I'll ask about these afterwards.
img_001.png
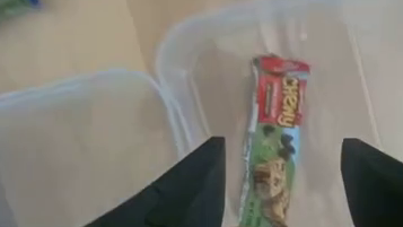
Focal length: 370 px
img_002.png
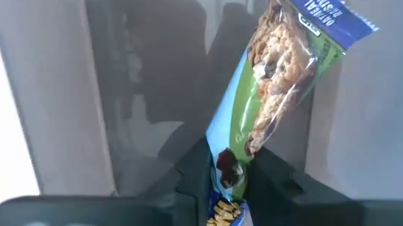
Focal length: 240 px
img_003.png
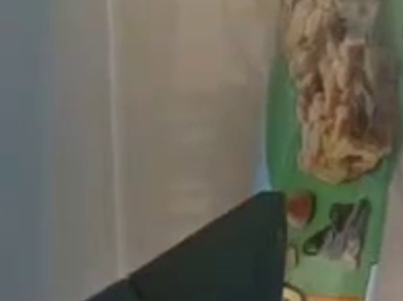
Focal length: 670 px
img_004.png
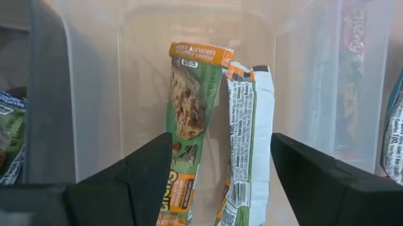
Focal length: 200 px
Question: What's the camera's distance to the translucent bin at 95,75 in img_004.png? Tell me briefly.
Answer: Depth: 5.8 in.

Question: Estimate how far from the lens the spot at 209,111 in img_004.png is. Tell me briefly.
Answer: Maybe 5.5 in.

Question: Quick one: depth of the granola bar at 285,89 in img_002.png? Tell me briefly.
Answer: 3.0 in from the camera.

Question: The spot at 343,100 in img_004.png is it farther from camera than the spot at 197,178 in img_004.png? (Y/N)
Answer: Y

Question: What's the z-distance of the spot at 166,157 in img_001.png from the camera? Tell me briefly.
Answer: Around 10.2 in.

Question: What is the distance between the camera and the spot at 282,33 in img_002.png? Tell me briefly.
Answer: About 3.0 in from the camera.

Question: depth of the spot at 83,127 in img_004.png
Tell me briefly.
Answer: Around 5.8 in.

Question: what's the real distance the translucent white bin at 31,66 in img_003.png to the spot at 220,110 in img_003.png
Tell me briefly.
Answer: Just about 1.6 in.

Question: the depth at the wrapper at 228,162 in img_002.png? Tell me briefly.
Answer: About 3.3 in from the camera.

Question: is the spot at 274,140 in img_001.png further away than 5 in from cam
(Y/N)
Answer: Y

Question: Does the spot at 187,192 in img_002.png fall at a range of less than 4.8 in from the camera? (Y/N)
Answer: Y

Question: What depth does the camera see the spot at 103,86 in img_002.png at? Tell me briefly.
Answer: The depth is 4.9 in.

